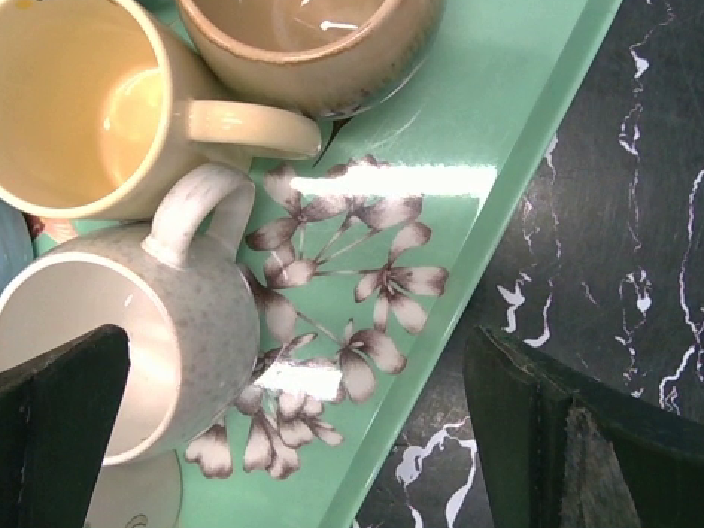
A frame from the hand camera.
### When shrinking the frame from the left edge only, which survives the crop longest, the tan cup located at x=313, y=3 or the off-white mug located at x=161, y=282?
the tan cup

### Does a leftward nudge carry the off-white mug located at x=161, y=282 away from the centre or toward the centre of the image?
away from the centre

### Rejecting the object shown lower in the frame, which of the off-white mug located at x=161, y=282 or the tan cup located at x=313, y=3 would be chosen?
the tan cup

### If the robot pushed the tan cup located at x=313, y=3 sideways toward the off-white cup located at x=88, y=108, would it push to the left or right, as seen by the camera?
left

